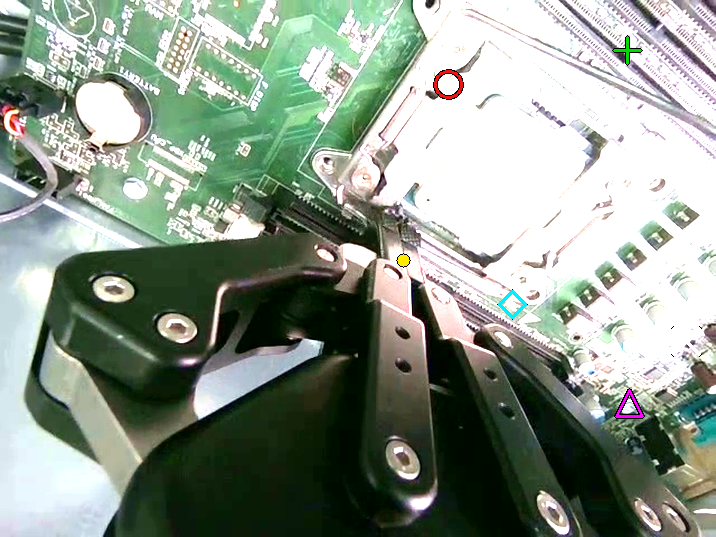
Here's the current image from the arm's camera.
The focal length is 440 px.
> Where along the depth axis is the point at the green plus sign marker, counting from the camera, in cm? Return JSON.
{"result_cm": 12.2}
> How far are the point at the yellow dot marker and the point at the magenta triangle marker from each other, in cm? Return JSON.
{"result_cm": 14.7}
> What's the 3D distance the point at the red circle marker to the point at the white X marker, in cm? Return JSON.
{"result_cm": 15.0}
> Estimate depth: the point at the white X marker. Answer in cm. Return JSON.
{"result_cm": 18.2}
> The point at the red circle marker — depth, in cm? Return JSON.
{"result_cm": 12.5}
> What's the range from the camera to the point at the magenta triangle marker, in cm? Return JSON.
{"result_cm": 20.1}
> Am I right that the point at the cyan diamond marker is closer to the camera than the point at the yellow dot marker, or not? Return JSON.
{"result": false}
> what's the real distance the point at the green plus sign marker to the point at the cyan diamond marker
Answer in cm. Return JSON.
{"result_cm": 9.4}
